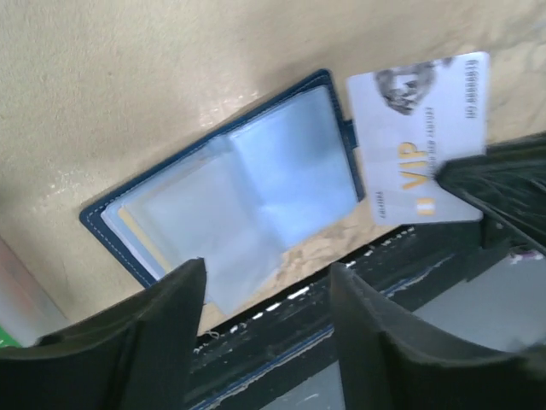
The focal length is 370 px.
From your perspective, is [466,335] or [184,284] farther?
[466,335]

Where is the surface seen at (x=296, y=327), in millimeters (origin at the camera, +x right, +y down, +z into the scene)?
(20, 103, 308)

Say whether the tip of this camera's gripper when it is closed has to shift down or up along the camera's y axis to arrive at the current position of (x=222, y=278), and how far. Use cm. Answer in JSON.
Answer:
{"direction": "down", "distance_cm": 2.3}

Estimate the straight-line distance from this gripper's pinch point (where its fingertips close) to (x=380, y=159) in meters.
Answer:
0.077

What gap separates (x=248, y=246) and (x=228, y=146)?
0.227 ft

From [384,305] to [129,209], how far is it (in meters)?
0.148

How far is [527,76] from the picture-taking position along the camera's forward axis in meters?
0.300

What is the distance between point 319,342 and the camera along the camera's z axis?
326 mm

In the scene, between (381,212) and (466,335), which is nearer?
(381,212)

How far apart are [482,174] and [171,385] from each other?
0.146 metres

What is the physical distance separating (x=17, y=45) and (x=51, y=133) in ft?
0.122

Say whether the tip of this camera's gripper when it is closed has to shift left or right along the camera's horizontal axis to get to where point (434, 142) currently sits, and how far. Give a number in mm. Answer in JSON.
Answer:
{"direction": "right", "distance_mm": 75}

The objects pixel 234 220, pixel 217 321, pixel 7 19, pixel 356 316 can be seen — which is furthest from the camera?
pixel 217 321

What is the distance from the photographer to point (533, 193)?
153 mm

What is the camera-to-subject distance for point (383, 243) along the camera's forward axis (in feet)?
1.026

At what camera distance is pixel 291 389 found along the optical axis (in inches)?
13.45

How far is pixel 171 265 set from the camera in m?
0.222

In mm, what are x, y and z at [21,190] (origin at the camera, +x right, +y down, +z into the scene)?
(-118, -7, 175)

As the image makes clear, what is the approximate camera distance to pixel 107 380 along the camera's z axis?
6.6 centimetres

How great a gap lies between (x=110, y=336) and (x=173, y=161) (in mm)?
136

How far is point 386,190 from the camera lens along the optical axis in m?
0.184

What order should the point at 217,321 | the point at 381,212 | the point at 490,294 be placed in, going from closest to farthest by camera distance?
the point at 381,212
the point at 217,321
the point at 490,294

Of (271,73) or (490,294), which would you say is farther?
(490,294)

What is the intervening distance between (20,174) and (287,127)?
0.134 m

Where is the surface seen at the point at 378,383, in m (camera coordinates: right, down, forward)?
(0.022, 0.037, 0.075)

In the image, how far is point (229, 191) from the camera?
0.704 ft

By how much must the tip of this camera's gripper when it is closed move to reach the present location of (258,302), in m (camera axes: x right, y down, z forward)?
(-0.009, 0.049, 0.133)
